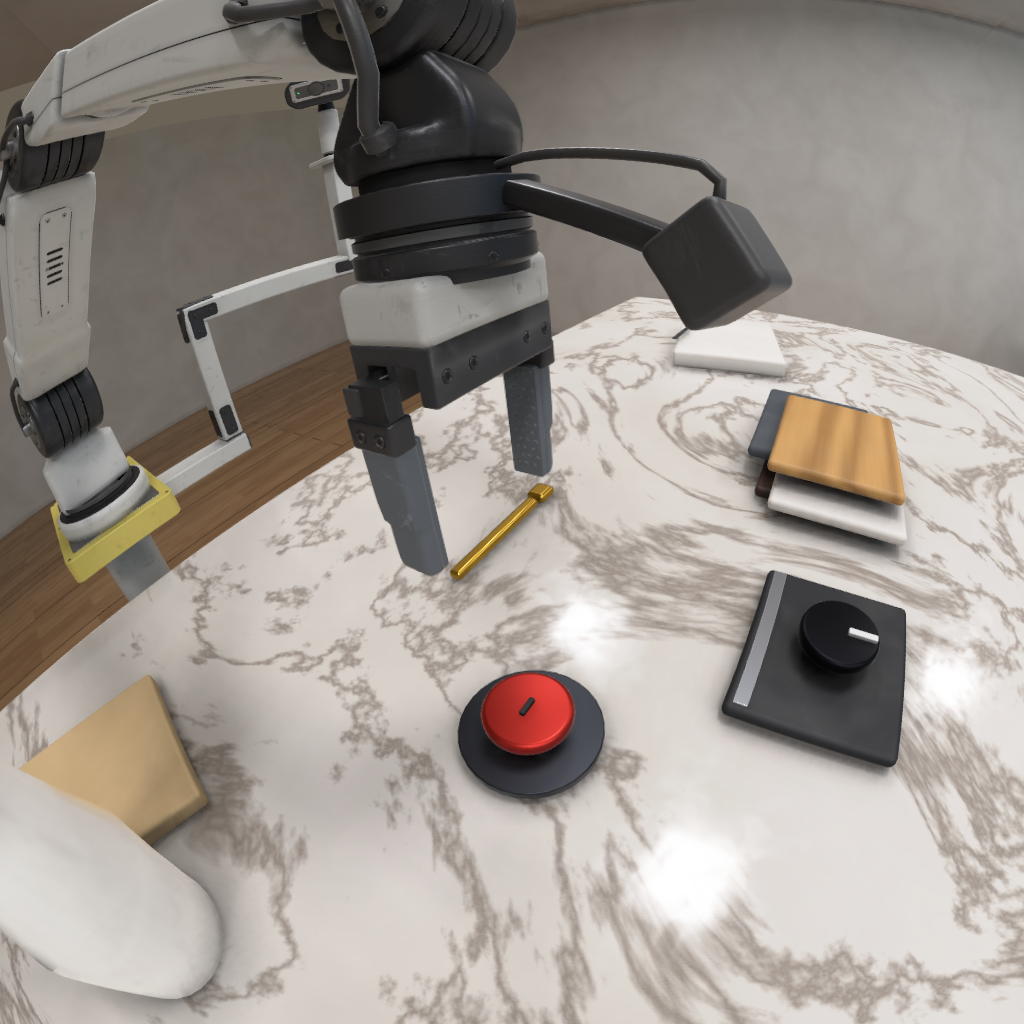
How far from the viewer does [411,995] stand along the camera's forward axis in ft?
0.56

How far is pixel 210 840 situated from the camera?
24.5 centimetres

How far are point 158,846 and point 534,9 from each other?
4583mm

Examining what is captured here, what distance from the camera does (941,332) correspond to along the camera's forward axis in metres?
2.35

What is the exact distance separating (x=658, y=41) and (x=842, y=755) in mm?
4226

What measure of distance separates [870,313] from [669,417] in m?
3.29

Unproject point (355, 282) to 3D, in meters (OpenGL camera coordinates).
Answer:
(-1.935, 2.838, -5.396)

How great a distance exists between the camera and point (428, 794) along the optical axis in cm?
28.2

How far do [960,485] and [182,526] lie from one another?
10.389 ft

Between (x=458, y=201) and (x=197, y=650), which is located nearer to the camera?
(x=458, y=201)

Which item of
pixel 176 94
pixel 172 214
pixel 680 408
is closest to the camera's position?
pixel 176 94

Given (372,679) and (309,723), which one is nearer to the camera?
(309,723)

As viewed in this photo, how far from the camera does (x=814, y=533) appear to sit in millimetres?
446

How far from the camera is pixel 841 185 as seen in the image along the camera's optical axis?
226.8 cm

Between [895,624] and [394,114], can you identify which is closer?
[394,114]

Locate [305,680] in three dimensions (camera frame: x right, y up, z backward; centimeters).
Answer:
(-17.2, -14.1, -36.8)

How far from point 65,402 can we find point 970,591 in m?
0.96

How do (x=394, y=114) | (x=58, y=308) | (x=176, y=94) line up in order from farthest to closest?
(x=58, y=308)
(x=176, y=94)
(x=394, y=114)

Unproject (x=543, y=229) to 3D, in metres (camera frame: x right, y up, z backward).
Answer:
(0.274, 2.459, -3.777)

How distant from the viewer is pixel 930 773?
219mm

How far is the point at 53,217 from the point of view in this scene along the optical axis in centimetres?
21.2

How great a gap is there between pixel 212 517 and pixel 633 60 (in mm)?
4292

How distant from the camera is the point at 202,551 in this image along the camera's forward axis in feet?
1.77
